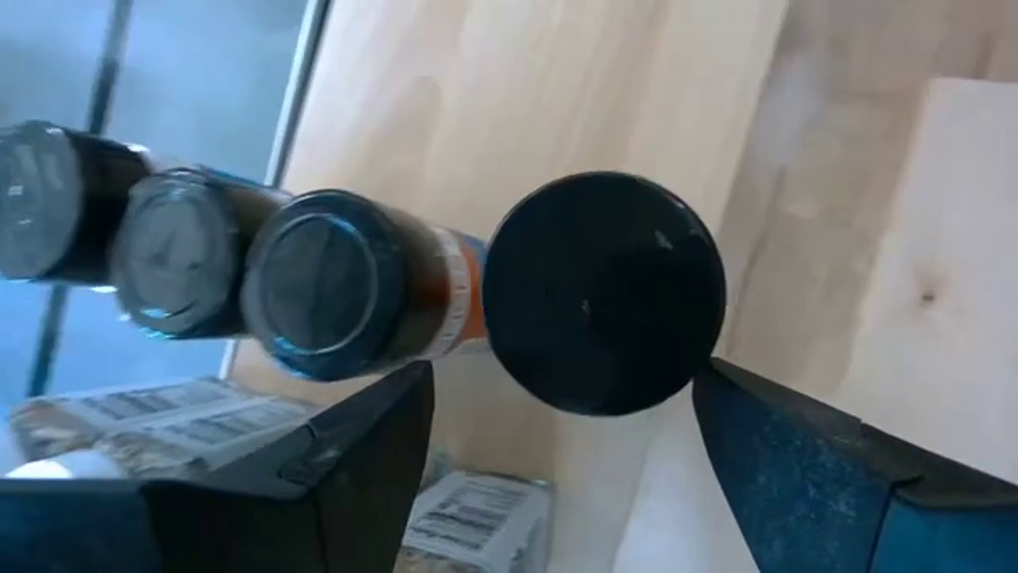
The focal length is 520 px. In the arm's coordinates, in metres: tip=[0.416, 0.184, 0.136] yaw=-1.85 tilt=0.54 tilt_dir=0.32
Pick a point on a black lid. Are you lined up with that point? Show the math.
Black lid: at (602, 269)
Where the gripper would land: (560, 380)
Gap right in the image ≈ 0.012 m
Gap up in the image ≈ 0.021 m
Image right, in the arm's axes = (cos(yaw), sin(yaw)) = (cos(-1.85), sin(-1.85)) = (-0.276, -0.961)
Image up, in the arm's axes = (-sin(yaw), cos(yaw)) = (0.961, -0.276)
Move = gap right × image right + gap up × image up = 0.012 × (-0.276, -0.961) + 0.021 × (0.961, -0.276) = (0.017, -0.017) m
Target = tip + move = (0.416, 0.184) + (0.017, -0.017) = (0.433, 0.167) m
Length of the move = √(0.017² + (-0.017)²) = 0.024 m
Lined up (within 0.02 m)? 0.024 ≥ 0.02, so no
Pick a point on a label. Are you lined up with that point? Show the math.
Label: at (462, 336)
Where the gripper would land: (560, 380)
Gap right in the image ≈ -0.035 m
Gap up in the image ≈ 0.010 m
Image right, in the arm's axes = (cos(yaw), sin(yaw)) = (cos(-1.85), sin(-1.85)) = (-0.276, -0.961)
Image up, in the arm's axes = (-sin(yaw), cos(yaw)) = (0.961, -0.276)
Move = gap right × image right + gap up × image up = -0.035 × (-0.276, -0.961) + 0.010 × (0.961, -0.276) = (0.019, 0.031) m
Target = tip + move = (0.416, 0.184) + (0.019, 0.031) = (0.435, 0.215) m
Length of the move = √(0.019² + 0.031²) = 0.036 m
Lined up (within 0.02 m)? 0.036 ≥ 0.02, so no
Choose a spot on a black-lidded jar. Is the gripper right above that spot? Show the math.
Black-lidded jar: at (199, 212)
Where the gripper would land: (560, 380)
Gap right in the image ≈ -0.088 m
Gap up in the image ≈ 0.040 m
Image right, in the arm's axes = (cos(yaw), sin(yaw)) = (cos(-1.85), sin(-1.85)) = (-0.276, -0.961)
Image up, in the arm's axes = (-sin(yaw), cos(yaw)) = (0.961, -0.276)
Move = gap right × image right + gap up × image up = -0.088 × (-0.276, -0.961) + 0.040 × (0.961, -0.276) = (0.063, 0.074) m
Target = tip + move = (0.416, 0.184) + (0.063, 0.074) = (0.479, 0.258) m
Length of the move = √(0.063² + 0.074²) = 0.097 m
Lined up (within 0.02 m)? 0.097 ≥ 0.02, so no
